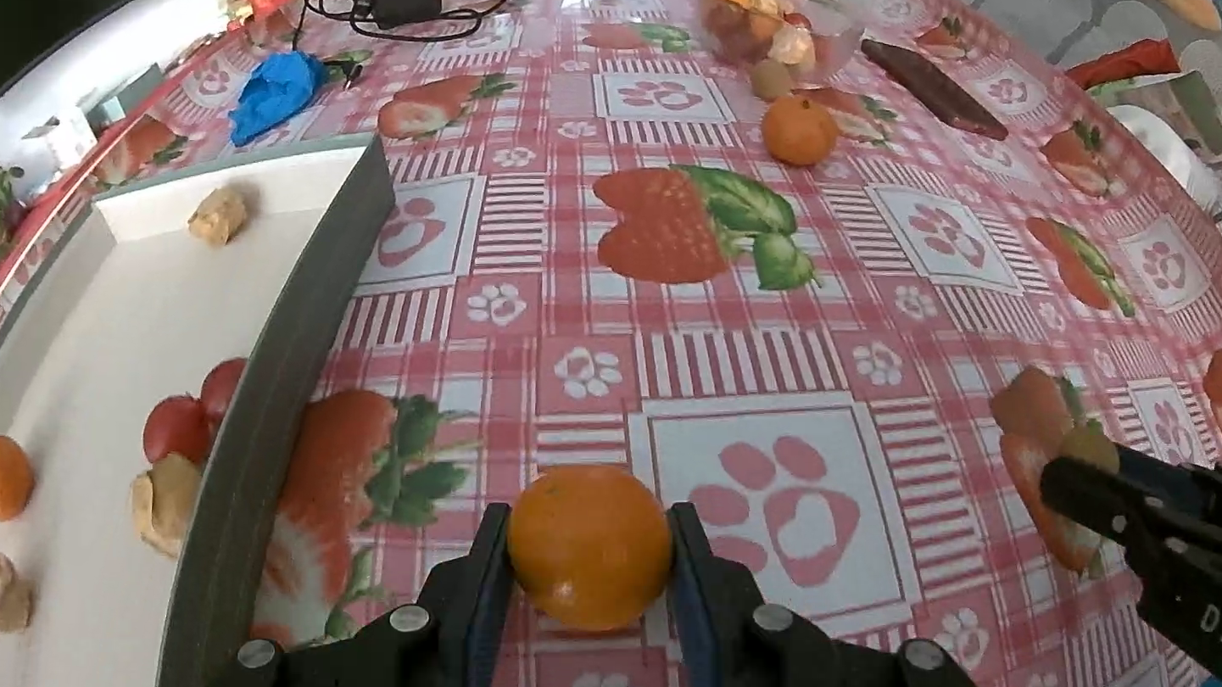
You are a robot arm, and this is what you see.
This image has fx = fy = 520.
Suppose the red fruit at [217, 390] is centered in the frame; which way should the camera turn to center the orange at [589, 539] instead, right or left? right
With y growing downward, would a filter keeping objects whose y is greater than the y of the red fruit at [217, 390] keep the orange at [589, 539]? yes
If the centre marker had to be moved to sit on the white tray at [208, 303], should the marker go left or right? left
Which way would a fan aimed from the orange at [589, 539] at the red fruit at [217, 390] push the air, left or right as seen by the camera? left
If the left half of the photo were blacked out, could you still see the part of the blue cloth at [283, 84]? no
